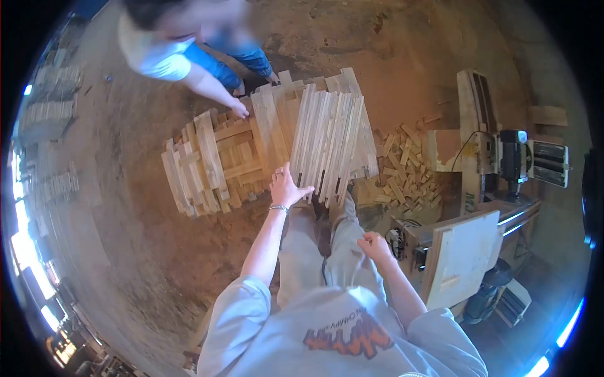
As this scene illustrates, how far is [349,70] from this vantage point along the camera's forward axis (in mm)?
672

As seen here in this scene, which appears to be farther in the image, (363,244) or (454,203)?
(454,203)

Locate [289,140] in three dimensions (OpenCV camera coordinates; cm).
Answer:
(-5.0, -22.9, 75.1)

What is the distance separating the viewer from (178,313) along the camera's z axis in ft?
5.050

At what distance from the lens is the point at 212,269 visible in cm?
139.8

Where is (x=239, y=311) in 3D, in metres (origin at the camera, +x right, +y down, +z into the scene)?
(-0.101, 0.186, 0.264)

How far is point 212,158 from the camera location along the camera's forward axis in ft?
2.812

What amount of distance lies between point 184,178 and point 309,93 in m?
0.771

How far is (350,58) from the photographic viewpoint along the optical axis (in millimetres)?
1024

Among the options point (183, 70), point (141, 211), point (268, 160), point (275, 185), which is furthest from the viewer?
point (141, 211)

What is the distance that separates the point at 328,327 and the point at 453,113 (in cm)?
158.7

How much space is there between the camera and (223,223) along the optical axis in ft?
4.335

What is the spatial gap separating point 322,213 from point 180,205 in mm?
890

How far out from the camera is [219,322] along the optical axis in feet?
0.740

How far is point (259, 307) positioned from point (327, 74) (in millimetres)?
1287

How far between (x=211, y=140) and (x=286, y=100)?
41.4cm

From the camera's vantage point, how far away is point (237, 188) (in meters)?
0.938

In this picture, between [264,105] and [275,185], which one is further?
[264,105]

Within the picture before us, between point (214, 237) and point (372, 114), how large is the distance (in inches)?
56.32

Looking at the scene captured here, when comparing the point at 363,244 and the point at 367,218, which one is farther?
the point at 367,218

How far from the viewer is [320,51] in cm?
101.4

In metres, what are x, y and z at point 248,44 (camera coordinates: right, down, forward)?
(-0.249, -0.718, 0.668)

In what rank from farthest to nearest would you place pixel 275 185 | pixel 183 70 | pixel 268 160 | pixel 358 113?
pixel 268 160
pixel 358 113
pixel 275 185
pixel 183 70
